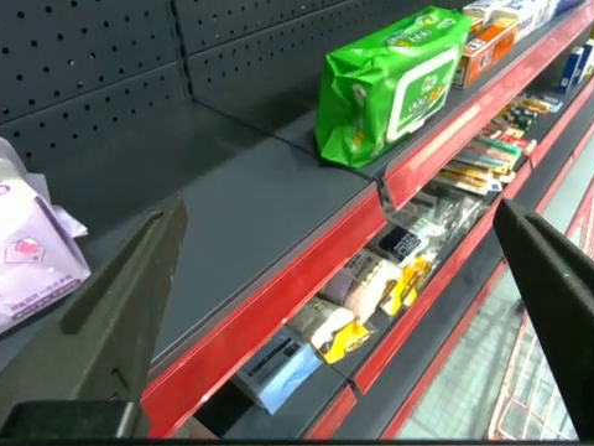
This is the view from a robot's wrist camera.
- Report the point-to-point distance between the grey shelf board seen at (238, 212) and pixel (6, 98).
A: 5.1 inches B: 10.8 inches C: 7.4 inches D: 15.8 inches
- B
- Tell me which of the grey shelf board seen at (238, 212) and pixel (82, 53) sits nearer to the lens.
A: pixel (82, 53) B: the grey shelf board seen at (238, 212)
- B
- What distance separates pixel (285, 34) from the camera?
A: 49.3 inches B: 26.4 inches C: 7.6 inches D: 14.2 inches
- B
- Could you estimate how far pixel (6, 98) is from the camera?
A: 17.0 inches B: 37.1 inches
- A
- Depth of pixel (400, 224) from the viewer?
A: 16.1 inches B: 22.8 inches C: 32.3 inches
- C
